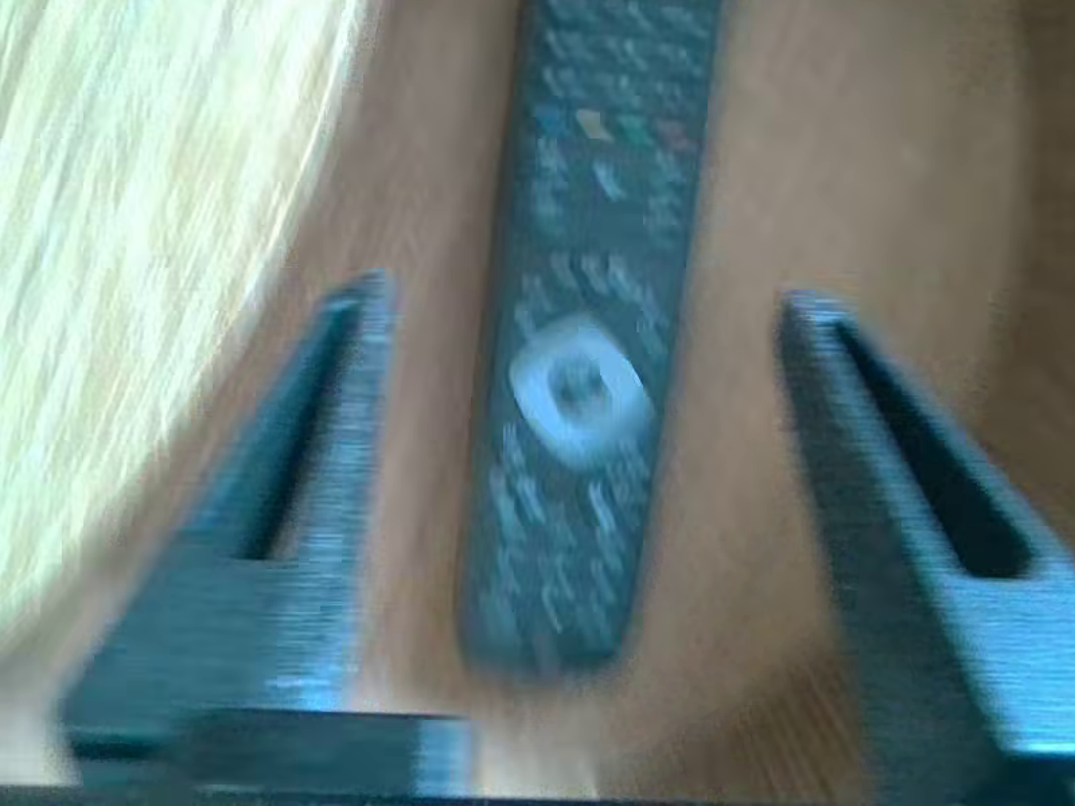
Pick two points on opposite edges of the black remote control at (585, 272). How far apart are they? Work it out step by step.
Real size ≈ 4.6 cm
Opposite edges: (493, 261), (685, 285)
Apparent size = √((685 - 493)² + (285 - 261)²) = 193 px
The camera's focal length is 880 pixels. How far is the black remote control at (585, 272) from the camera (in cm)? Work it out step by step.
Distance from the camera = focal length × real size / apparent size = 880 × 4.6 / 193 = 21.0 cm
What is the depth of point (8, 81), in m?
0.123
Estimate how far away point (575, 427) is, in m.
0.212
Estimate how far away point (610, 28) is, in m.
0.200
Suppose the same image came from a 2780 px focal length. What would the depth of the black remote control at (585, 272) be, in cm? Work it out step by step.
Distance from the camera = focal length × real size / apparent size = 2780 × 4.6 / 193 = 66.3 cm
